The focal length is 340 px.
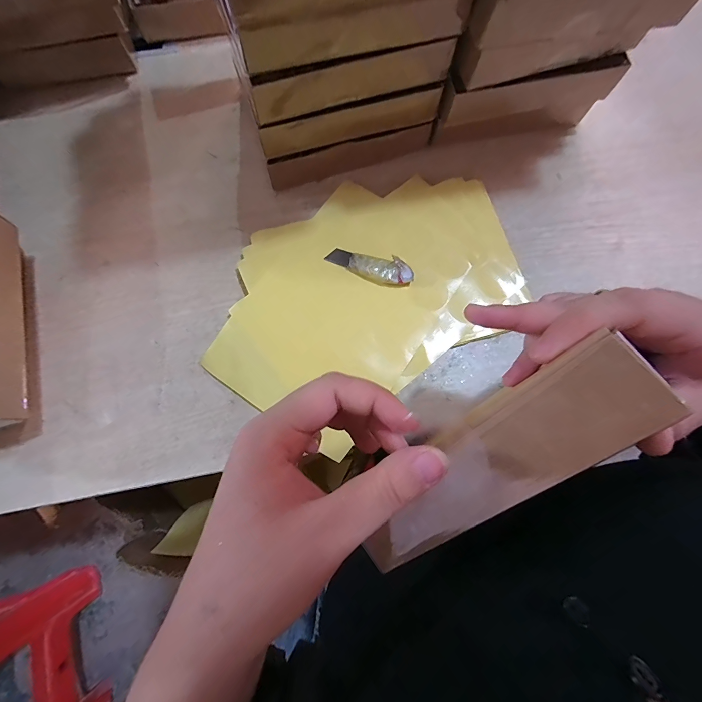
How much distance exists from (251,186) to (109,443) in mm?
333

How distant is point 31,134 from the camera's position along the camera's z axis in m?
0.43

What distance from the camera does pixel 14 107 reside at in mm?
449

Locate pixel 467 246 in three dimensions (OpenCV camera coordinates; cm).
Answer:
(13.5, -12.2, 39.5)

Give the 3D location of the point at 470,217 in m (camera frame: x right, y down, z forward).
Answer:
(0.141, -0.158, 0.399)

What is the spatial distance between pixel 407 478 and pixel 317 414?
47 mm

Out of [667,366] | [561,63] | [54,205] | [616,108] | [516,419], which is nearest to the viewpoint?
[516,419]

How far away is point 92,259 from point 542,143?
0.56m

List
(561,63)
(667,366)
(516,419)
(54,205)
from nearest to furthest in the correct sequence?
(516,419)
(667,366)
(561,63)
(54,205)

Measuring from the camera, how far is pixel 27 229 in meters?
0.40

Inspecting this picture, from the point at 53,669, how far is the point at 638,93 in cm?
156.4

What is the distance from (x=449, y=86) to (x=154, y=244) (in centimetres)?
37.2

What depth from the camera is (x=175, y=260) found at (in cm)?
40.0

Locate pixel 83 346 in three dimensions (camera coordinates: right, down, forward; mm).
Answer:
(-297, -5, 377)

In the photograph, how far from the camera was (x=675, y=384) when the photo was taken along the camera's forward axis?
16.8cm

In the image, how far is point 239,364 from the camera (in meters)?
0.36

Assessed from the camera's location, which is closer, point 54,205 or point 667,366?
point 667,366

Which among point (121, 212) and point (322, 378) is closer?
point (322, 378)

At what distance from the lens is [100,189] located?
0.41 meters

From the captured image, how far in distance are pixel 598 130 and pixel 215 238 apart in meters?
0.50

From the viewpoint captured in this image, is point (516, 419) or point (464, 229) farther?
point (464, 229)

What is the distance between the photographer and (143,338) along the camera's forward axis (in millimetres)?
377

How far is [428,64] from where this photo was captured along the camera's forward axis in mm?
335
